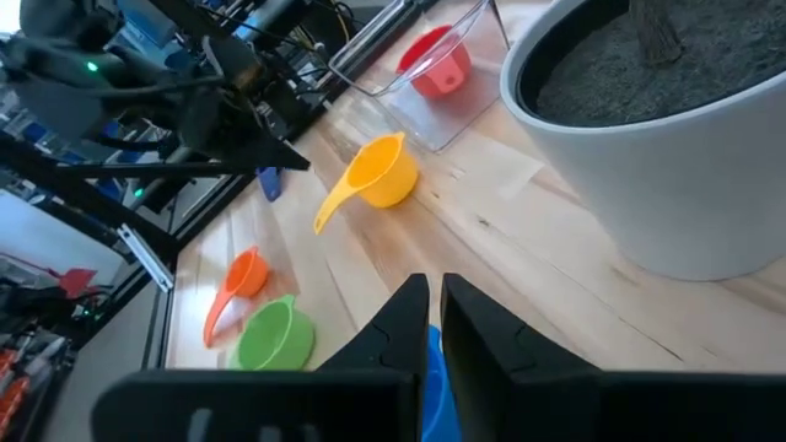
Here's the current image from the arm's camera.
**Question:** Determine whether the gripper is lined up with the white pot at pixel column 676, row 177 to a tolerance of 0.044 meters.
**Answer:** No.

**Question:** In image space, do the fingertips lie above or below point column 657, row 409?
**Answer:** Above.

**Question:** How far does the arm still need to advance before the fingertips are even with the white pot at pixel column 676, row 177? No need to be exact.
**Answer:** ~5 centimeters.

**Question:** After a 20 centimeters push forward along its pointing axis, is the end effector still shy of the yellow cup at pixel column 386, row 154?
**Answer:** Yes.

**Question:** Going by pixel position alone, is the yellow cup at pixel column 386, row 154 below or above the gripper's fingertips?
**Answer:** Above.

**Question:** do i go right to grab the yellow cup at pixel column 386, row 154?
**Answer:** No.

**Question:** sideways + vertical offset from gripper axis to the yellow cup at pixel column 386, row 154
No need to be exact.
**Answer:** Left: 2 centimeters / down: 3 centimeters.

